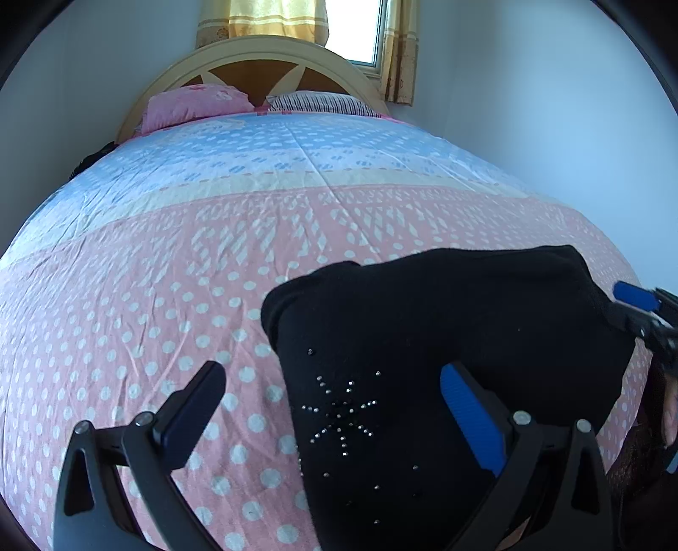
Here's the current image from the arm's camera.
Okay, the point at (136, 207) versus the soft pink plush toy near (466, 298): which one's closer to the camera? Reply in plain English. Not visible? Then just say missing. missing
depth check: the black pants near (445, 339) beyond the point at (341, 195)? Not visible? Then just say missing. No
